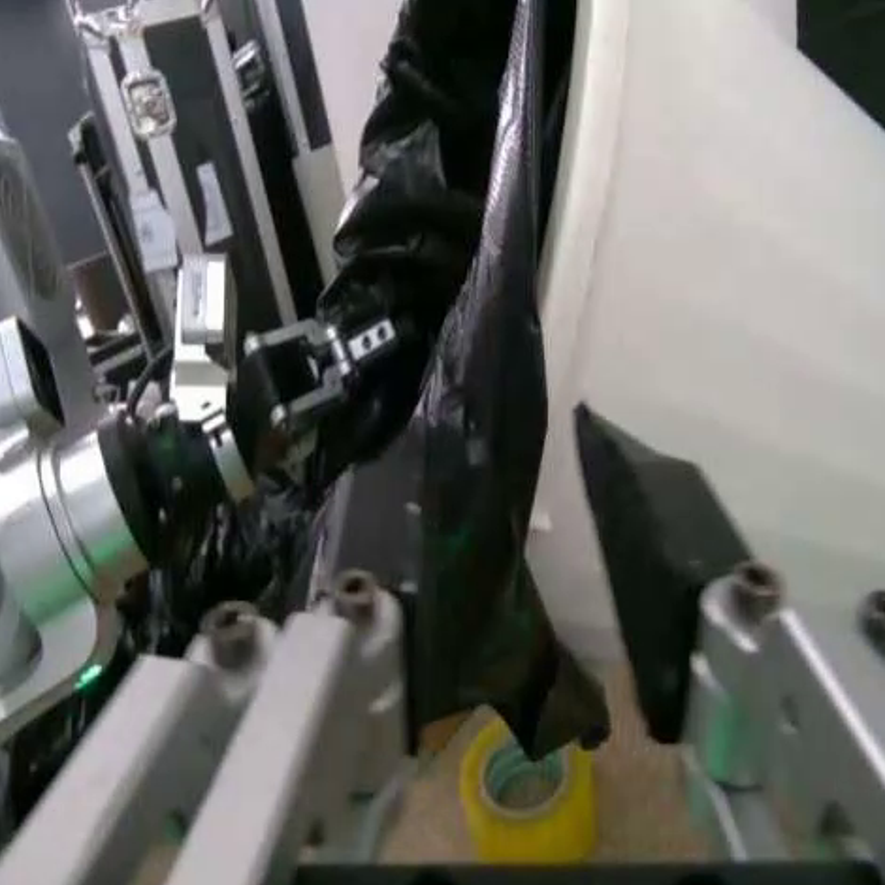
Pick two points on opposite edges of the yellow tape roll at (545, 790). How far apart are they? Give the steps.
Physical size ≈ 12.0 cm
Edge pixels: (460, 790), (592, 790)
Size in the image = 592 − 460 = 132 px
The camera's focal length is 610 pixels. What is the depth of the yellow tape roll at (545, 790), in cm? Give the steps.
Distance from the camera = focal length × physical size / size in the image = 610 × 12.0 / 132 = 55.5 cm
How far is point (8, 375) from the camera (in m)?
0.28
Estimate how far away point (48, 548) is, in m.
0.29
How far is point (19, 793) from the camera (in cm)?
64.1
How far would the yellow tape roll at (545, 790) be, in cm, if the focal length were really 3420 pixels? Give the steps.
Distance from the camera = focal length × physical size / size in the image = 3420 × 12.0 / 132 = 310.9 cm
